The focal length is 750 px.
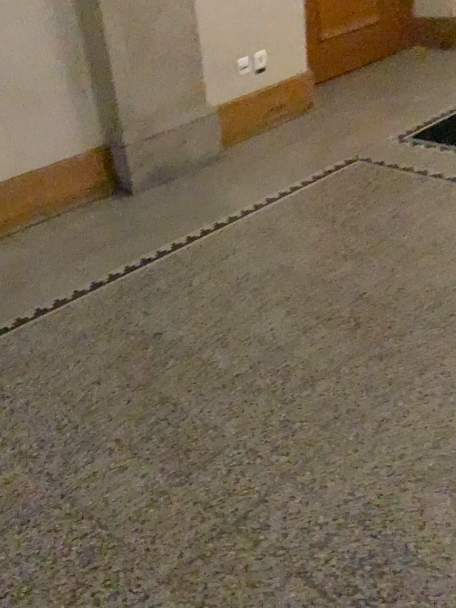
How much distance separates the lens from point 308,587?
1.56 m

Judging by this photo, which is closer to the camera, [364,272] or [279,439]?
[279,439]

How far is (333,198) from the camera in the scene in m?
3.26

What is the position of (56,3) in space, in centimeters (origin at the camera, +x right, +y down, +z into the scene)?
(-73, -128, 319)

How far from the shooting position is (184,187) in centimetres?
354

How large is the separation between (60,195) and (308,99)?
1.79 metres

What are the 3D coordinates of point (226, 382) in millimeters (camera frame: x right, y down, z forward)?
(-3, 231, 2204)

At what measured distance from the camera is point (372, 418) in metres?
2.00

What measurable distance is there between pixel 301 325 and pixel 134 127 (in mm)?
1559

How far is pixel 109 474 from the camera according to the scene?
1.92 m

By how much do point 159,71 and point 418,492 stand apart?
2445 millimetres

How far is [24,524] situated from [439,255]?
172cm

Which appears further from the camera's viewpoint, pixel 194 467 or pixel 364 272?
pixel 364 272

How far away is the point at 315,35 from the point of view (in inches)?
179

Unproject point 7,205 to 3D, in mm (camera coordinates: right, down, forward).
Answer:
(-964, -430, 3281)

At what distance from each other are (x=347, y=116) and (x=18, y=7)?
191 cm

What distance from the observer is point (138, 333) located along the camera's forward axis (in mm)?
2492

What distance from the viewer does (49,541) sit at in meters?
1.75

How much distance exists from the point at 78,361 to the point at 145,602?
97 centimetres

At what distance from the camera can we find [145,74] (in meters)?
3.46
